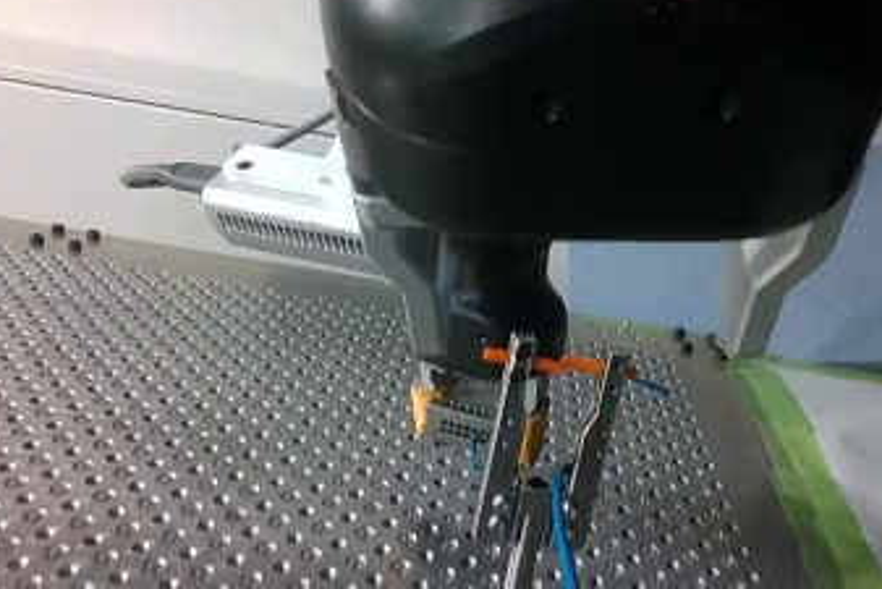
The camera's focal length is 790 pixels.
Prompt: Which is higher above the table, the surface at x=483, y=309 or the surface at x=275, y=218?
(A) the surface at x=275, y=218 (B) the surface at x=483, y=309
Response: A

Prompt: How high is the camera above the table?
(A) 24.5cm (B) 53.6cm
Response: A

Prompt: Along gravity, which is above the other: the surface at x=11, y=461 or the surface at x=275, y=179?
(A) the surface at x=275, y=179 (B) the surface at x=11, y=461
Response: A

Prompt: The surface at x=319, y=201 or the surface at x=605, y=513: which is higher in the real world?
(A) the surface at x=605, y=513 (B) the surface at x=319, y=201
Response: B

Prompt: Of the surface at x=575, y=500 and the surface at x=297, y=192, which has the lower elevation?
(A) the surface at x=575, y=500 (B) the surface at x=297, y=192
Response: A

